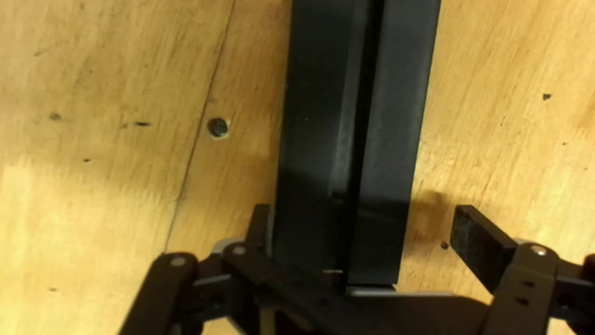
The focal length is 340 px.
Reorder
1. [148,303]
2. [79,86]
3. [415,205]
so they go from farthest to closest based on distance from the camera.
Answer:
[415,205] → [79,86] → [148,303]

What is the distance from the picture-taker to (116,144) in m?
0.157

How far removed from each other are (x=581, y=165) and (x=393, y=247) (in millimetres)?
116

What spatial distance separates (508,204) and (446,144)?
0.166ft

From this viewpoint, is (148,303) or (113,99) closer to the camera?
(148,303)

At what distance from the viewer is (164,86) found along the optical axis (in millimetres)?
155

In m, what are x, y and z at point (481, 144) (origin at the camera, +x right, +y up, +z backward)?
(0.095, 0.013, -0.178)

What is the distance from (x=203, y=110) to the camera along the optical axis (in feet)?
0.522

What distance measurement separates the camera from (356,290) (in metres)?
0.172

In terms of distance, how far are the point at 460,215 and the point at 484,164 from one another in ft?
0.146

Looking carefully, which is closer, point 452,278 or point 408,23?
point 408,23

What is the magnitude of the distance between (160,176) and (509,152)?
0.178m

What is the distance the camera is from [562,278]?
0.361 ft

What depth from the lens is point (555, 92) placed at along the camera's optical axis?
6.97 inches

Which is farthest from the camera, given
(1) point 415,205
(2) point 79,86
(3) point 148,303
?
(1) point 415,205

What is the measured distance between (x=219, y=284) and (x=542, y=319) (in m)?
0.088

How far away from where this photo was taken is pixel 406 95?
0.161 metres

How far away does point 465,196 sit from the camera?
0.182 metres

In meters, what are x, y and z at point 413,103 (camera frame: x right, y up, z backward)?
(0.055, 0.031, -0.162)

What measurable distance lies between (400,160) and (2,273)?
0.197m

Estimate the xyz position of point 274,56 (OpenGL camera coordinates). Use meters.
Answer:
(-0.011, 0.053, -0.158)

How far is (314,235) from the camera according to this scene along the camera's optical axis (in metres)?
0.168
